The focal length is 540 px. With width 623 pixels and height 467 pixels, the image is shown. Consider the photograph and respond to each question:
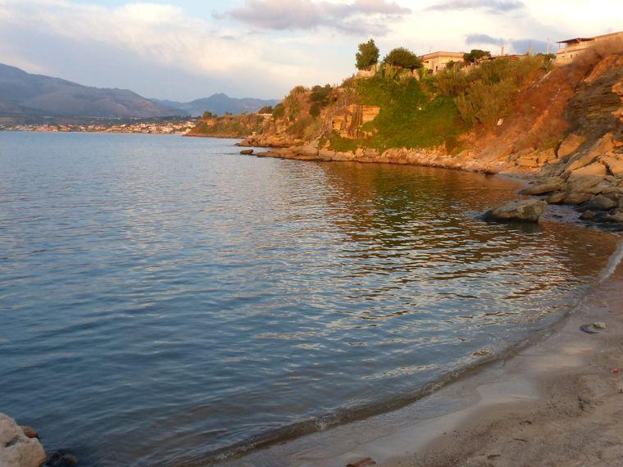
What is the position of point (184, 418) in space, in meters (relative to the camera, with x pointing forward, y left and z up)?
(10.02, 2.30, -3.36)

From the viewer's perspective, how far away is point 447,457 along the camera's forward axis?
8.17 m

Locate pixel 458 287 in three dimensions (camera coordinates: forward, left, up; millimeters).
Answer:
(18091, -4997, -1844)

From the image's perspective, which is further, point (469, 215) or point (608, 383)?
point (469, 215)

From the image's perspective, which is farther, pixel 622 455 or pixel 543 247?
pixel 543 247

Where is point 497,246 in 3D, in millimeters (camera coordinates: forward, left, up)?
(24570, -8609, -586)

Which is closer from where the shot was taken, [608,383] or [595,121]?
[608,383]

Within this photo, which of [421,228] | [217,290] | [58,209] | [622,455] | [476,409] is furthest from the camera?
[58,209]

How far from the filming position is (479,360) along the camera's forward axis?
1229 centimetres

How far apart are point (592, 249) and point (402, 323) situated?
43.7 ft

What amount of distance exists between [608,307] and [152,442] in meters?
13.0

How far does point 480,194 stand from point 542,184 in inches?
180

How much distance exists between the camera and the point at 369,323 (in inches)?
584

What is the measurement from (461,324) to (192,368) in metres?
7.29

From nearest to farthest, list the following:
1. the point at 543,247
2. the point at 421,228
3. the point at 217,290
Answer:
the point at 217,290
the point at 543,247
the point at 421,228

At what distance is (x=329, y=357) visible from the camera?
41.2 ft

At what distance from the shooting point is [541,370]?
11.4 metres

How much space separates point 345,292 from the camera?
58.2 feet

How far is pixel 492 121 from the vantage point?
6960cm

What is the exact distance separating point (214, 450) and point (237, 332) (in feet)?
17.5

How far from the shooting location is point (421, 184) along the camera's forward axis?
160 ft

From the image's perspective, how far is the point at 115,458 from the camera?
347 inches

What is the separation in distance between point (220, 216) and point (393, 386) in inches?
923
